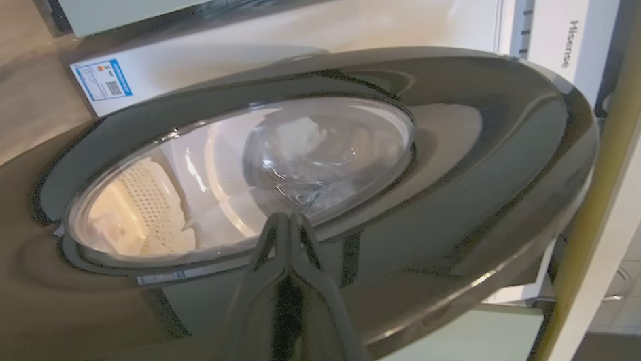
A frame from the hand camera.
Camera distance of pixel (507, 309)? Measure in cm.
67.8 cm.

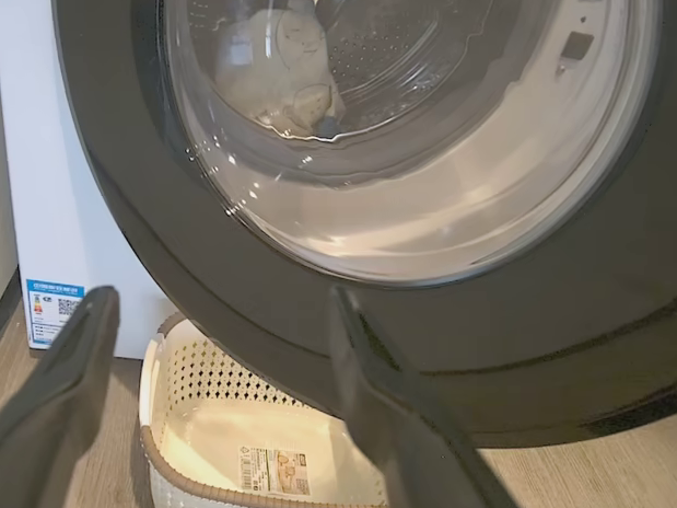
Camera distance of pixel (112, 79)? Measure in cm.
40.0 cm.

